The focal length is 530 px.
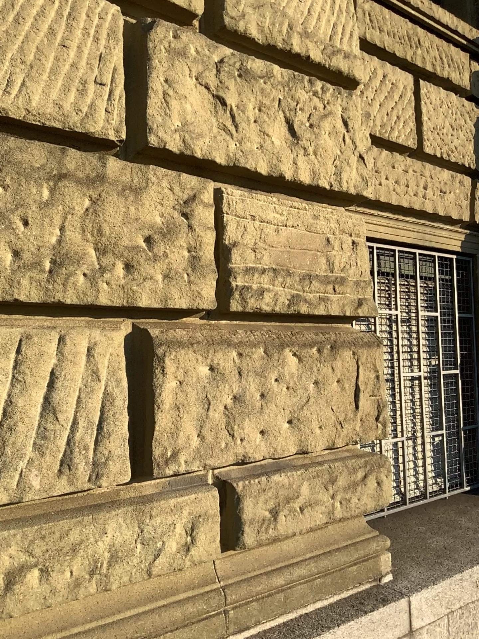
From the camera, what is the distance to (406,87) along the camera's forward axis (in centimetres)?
307

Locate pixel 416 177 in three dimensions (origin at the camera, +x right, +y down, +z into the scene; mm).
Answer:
(1044, -792, 3105)

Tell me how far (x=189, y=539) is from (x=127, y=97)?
1.39 m

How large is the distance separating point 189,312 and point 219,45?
0.97m

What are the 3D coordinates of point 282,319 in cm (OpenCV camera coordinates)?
(16, 3, 196)

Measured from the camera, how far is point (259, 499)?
1.77m

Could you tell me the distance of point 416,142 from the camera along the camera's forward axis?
3.14 meters

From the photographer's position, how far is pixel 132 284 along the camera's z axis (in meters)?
1.57

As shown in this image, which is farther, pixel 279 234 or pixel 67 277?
pixel 279 234

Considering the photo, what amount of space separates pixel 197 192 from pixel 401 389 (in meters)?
2.04

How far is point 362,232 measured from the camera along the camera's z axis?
7.68 feet

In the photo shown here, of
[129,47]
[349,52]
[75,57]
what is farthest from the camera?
[349,52]

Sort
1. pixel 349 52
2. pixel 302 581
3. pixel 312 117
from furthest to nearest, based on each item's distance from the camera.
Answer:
pixel 349 52, pixel 312 117, pixel 302 581

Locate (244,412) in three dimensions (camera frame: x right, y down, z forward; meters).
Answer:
(0.02, 0.33, 1.76)

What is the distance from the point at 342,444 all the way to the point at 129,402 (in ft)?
2.88

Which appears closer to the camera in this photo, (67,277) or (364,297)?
(67,277)

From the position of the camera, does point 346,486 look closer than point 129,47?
No

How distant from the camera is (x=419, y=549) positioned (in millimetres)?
2389

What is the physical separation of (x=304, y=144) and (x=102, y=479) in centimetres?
141

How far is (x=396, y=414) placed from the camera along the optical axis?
10.5 ft

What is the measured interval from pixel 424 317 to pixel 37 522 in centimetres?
259

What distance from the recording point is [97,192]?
60.2 inches

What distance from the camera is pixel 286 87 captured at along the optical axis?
2.03 m
